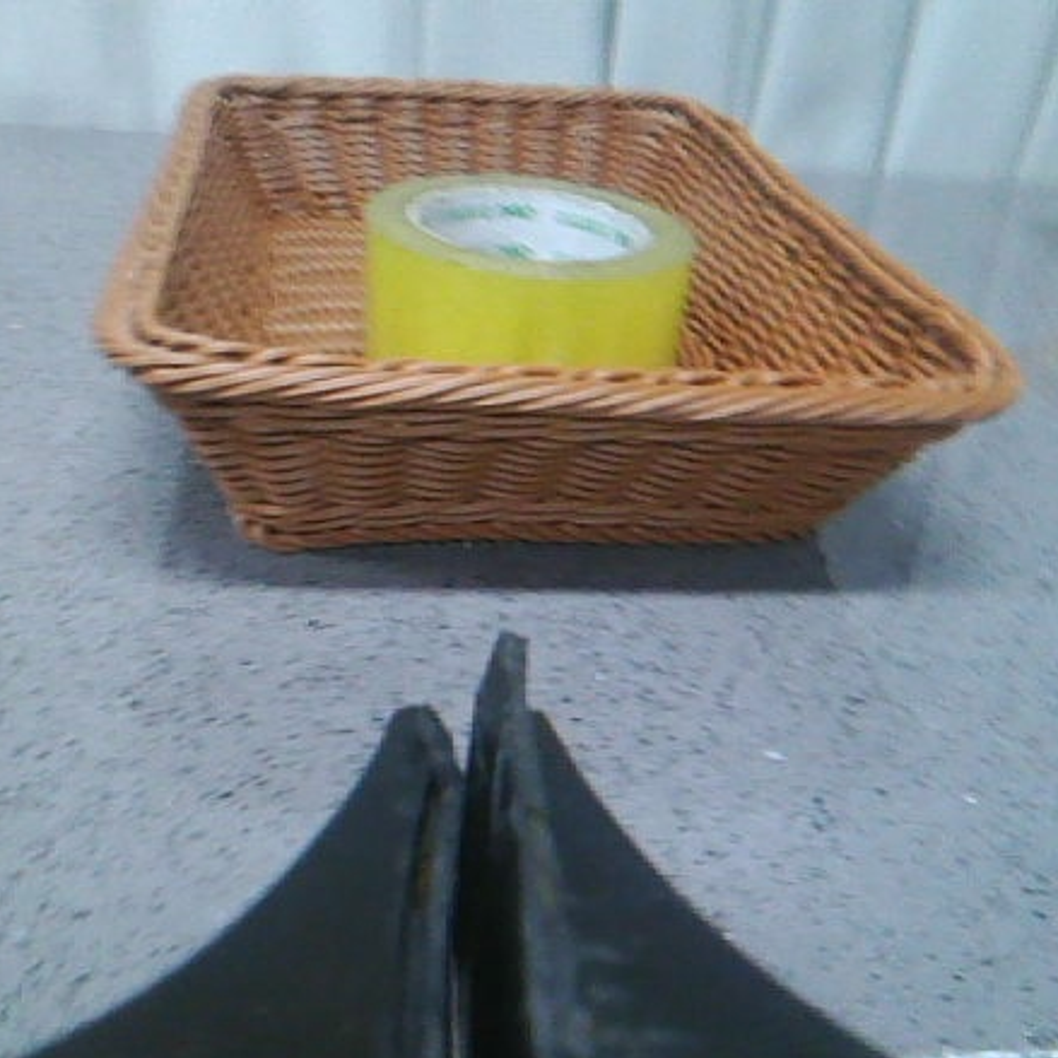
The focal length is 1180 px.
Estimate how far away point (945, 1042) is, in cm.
21.1
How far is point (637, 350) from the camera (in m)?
0.378
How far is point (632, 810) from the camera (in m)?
0.254
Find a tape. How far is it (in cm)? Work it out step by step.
Location: (492, 266)
Edges: (370, 265), (688, 274)
Size in pixels = √((688 - 370)² + (274 - 265)²) = 318 px
Actual size ≈ 10.2 cm
Distance = focal length × actual size / size in pixels = 1180 × 10.2 / 318 = 37.8 cm
